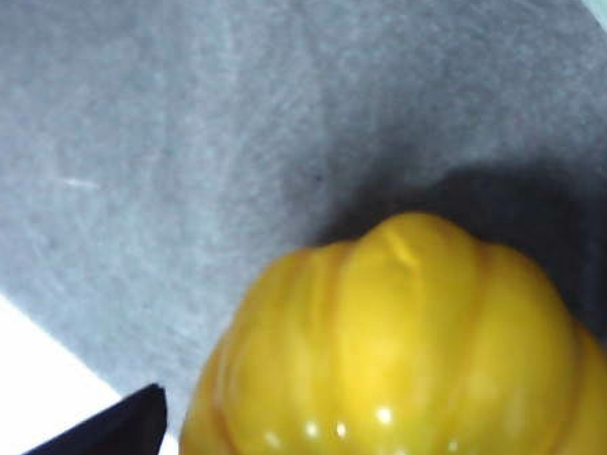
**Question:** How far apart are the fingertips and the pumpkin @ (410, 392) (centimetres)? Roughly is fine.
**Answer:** 4

